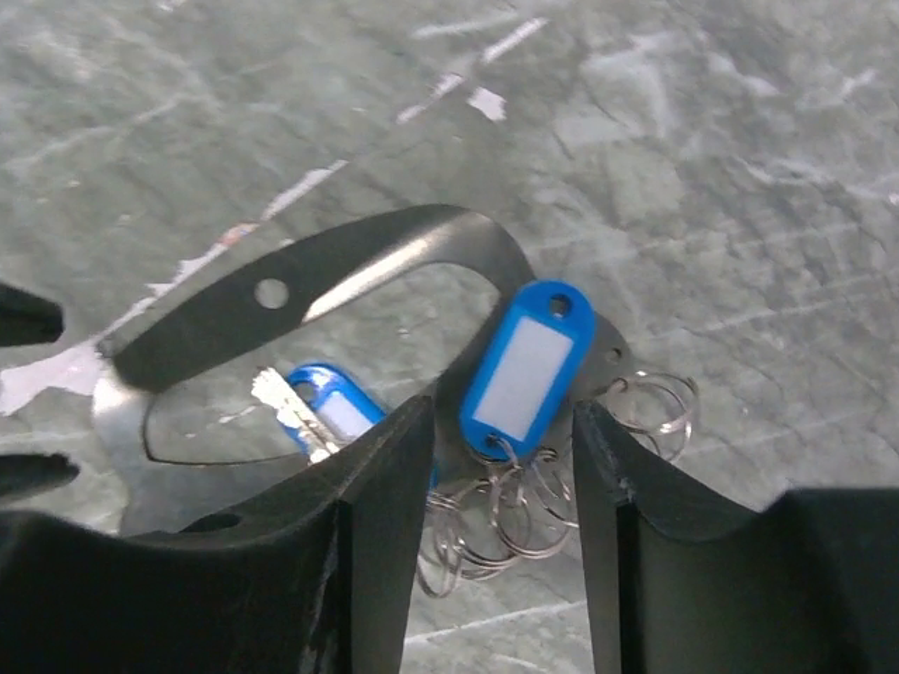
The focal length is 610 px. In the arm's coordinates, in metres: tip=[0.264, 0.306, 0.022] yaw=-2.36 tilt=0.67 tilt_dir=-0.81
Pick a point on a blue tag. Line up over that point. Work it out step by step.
Blue tag: pixel (526, 369)
Going straight down, the gripper lands at: (503, 402)
Error right in the picture: about 0.006 m
Error up in the picture: about 0.009 m
Picture right, in the arm's axes = (cos(yaw), sin(yaw)) = (cos(-2.36), sin(-2.36)) = (-0.710, -0.704)
Picture up, in the arm's axes = (-sin(yaw), cos(yaw)) = (0.704, -0.710)
Move = error right * picture right + error up * picture up = 0.006 * (-0.710, -0.704) + 0.009 * (0.704, -0.710) = (0.002, -0.011) m
New position = tip + move = (0.264, 0.306) + (0.002, -0.011) = (0.266, 0.295) m
Length of the move = sqrt(0.002^2 + (-0.011)^2) = 0.011 m
Lined up to begin with (within 0.02 m)? 0.011 < 0.02, so yes
